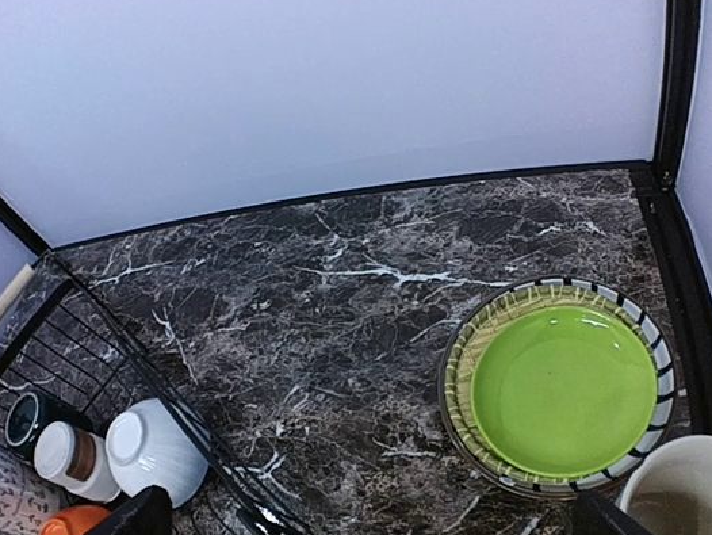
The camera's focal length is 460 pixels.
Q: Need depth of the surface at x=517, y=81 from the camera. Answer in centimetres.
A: 48.3 centimetres.
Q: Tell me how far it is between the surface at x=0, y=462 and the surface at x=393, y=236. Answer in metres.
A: 0.526 metres.
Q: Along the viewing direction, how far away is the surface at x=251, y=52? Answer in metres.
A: 0.506 metres.
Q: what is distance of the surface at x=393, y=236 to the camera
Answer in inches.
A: 21.8 inches.
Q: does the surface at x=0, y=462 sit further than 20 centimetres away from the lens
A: Yes.
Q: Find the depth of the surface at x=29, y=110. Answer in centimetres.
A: 60.5 centimetres.
